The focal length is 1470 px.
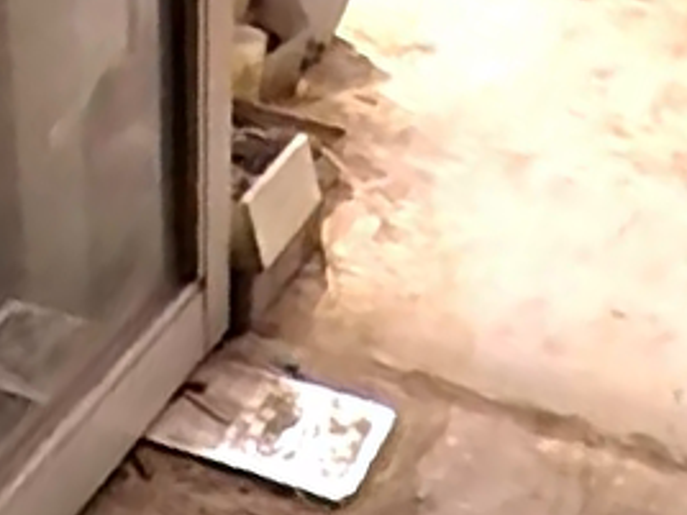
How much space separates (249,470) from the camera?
1.261m

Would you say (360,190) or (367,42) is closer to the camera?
(360,190)

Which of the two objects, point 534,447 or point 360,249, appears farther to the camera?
point 360,249

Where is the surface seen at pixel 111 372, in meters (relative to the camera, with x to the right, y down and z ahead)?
(-0.189, 0.094, 1.187)

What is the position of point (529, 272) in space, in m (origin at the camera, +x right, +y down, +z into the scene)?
(0.188, 0.016, 1.519)

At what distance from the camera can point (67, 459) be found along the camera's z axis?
124.2 centimetres

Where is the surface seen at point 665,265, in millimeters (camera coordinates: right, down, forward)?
(339, 8, 1591)

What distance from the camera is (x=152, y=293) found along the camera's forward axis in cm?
134.3

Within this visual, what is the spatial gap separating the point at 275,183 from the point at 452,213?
237 millimetres

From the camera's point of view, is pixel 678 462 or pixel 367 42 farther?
pixel 367 42

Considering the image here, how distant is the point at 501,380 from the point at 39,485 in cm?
45.5

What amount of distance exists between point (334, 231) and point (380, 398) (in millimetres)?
297

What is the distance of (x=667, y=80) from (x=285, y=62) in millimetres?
502

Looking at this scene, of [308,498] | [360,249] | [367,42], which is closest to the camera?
[308,498]

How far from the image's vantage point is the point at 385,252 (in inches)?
61.57

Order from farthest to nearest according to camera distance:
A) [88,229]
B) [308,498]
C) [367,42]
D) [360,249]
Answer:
1. [367,42]
2. [360,249]
3. [88,229]
4. [308,498]

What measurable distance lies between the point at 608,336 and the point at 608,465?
191 millimetres

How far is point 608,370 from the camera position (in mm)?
1400

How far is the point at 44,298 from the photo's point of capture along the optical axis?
1398 millimetres

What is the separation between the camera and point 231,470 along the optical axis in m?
1.247

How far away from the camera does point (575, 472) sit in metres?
1.278

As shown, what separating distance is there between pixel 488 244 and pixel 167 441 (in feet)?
1.485

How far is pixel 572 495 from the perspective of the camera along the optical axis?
1258 mm
